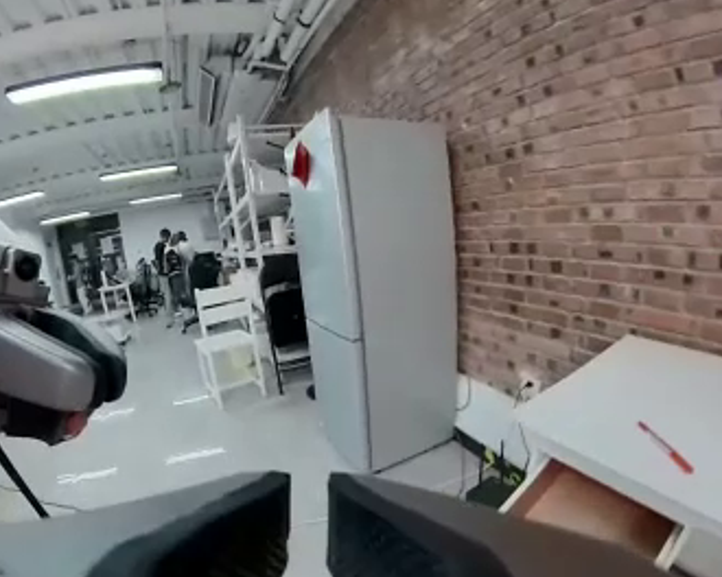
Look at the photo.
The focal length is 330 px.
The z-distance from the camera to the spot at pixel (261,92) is 3.08 m.
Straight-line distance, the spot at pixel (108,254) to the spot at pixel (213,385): 3.34 m.
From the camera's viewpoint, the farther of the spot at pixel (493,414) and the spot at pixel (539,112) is the spot at pixel (493,414).
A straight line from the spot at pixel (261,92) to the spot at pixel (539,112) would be 2.96 m long.
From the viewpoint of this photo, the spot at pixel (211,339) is 2.22 m away.
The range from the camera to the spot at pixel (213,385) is 2.10 m.
